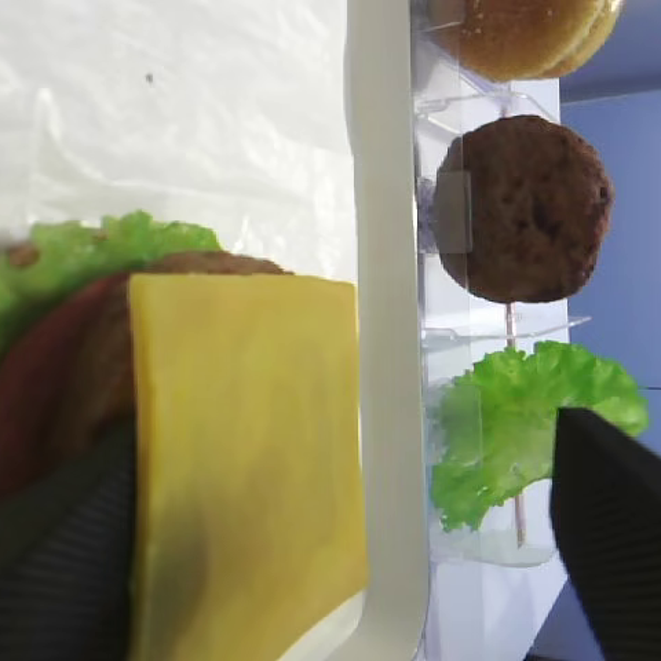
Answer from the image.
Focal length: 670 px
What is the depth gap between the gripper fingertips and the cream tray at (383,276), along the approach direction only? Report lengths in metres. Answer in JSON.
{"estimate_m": 0.161}

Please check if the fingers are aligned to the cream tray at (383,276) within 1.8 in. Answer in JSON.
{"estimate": true}

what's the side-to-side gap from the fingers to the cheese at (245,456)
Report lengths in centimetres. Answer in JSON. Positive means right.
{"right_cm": -2.5}

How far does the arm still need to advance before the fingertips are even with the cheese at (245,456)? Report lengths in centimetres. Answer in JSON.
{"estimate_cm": 1.3}

